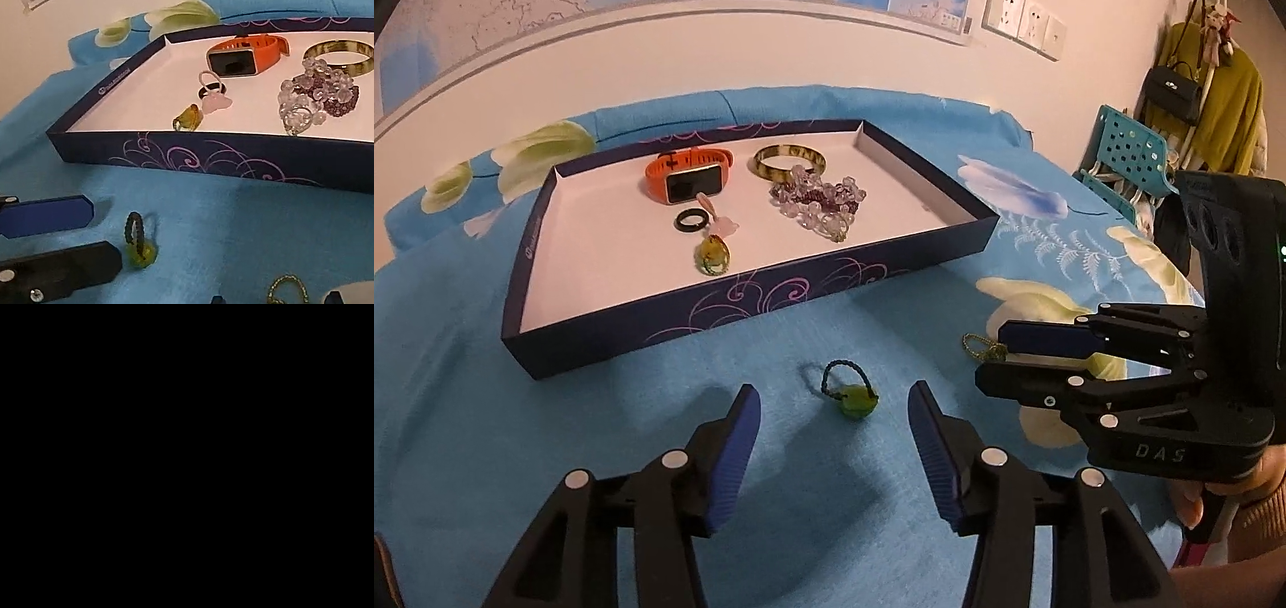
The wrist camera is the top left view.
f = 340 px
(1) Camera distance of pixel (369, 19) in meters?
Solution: 0.251 m
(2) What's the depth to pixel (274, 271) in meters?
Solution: 0.132 m
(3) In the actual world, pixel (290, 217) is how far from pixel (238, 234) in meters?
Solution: 0.026 m
